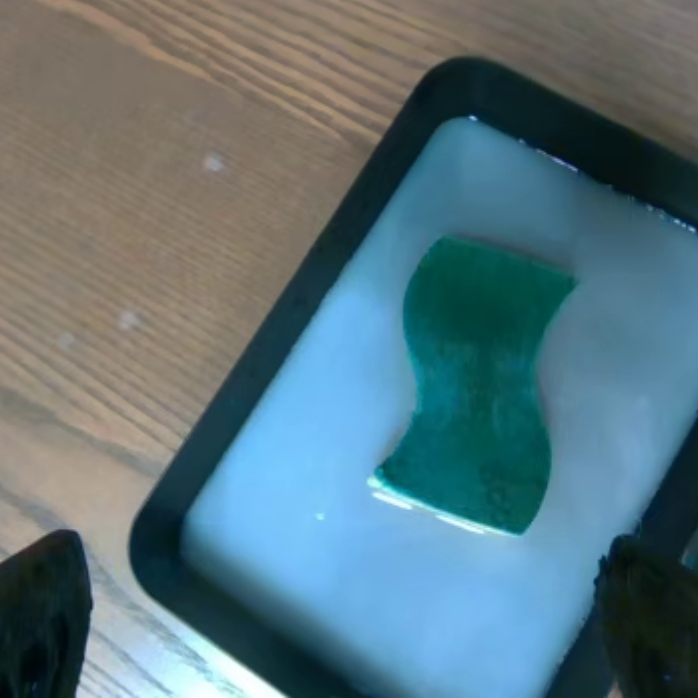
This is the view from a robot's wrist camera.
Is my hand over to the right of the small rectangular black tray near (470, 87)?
Nope.
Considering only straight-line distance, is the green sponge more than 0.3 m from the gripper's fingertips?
Nope.
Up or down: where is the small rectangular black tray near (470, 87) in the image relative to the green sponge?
Up.
